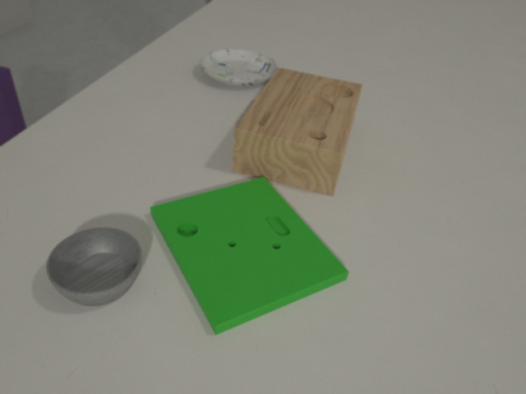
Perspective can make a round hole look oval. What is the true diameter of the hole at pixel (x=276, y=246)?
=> 0.6 cm
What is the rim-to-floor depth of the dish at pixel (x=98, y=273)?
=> 1.8 cm
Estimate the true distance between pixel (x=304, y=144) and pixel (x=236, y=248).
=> 11.0 cm
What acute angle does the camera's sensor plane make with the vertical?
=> 39°
